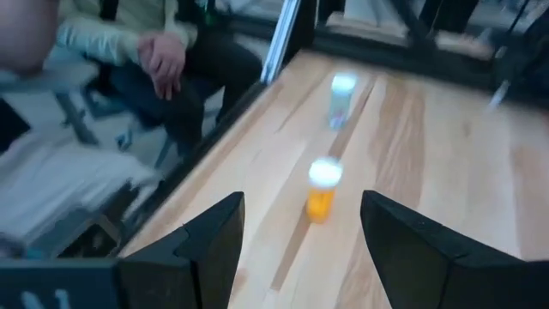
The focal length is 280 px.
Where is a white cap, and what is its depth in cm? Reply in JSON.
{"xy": [327, 168], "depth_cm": 23.3}
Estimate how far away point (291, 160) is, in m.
0.32
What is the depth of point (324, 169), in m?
0.23
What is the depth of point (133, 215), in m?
0.27
